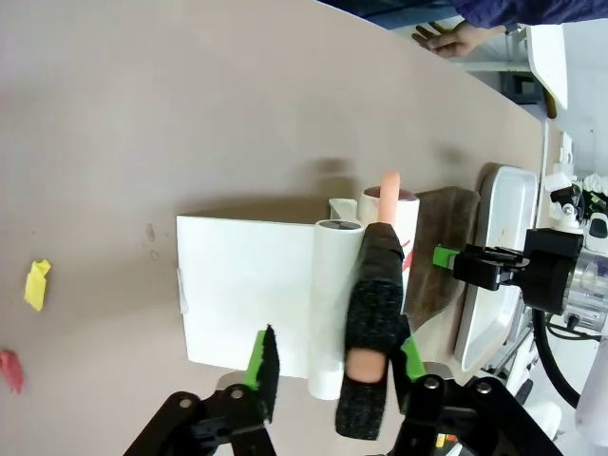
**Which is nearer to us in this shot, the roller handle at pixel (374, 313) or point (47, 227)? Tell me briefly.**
Should be the roller handle at pixel (374, 313).

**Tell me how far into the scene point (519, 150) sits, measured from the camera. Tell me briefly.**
58.2cm from the camera.

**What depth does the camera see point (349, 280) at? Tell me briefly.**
I'd estimate 17.7cm.

